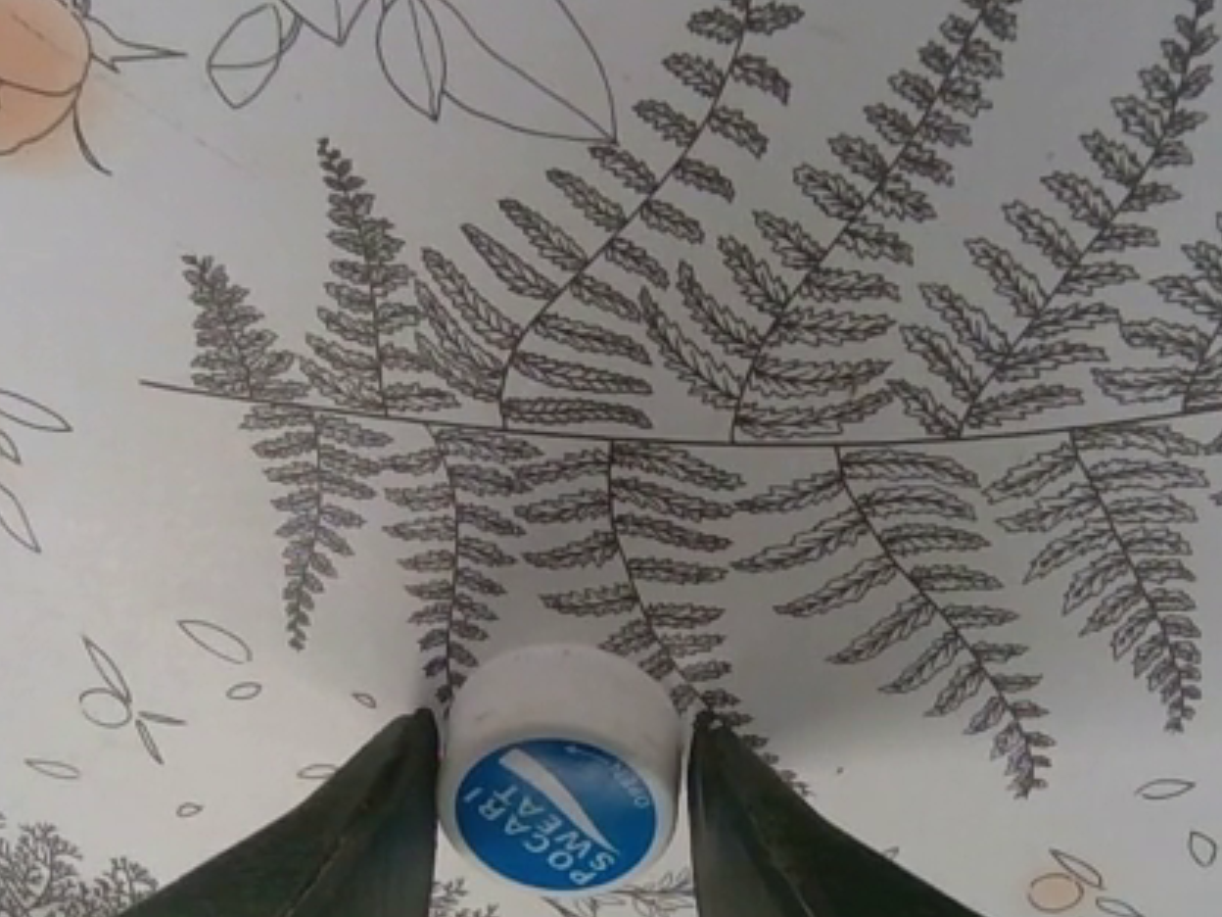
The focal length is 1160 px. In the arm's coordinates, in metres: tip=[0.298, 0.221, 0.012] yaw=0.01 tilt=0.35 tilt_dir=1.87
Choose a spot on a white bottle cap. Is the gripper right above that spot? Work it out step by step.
White bottle cap: pixel (562, 774)
Spot straight below the gripper: (562, 746)
Error right in the picture ≈ 0.001 m
Error up in the picture ≈ 0.006 m (measured in the arm's xy plane; from this camera angle, the point appears below the landing spot)
Picture right, in the arm's axes = (cos(yaw), sin(yaw)) = (cos(0.01), sin(0.01)) = (1.000, 0.010)
Picture up, in the arm's axes = (-sin(yaw), cos(yaw)) = (-0.010, 1.000)
Move = error right × picture right + error up × picture up = 0.001 × (1.000, 0.010) + 0.006 × (-0.010, 1.000) = (0.001, 0.006) m
New position = tip + move = (0.298, 0.221) + (0.001, 0.006) = (0.299, 0.227) m
Distance to move = √(0.001² + 0.006²) = 0.006 m
Lined up (within 0.02 m)? 0.006 < 0.02, so yes
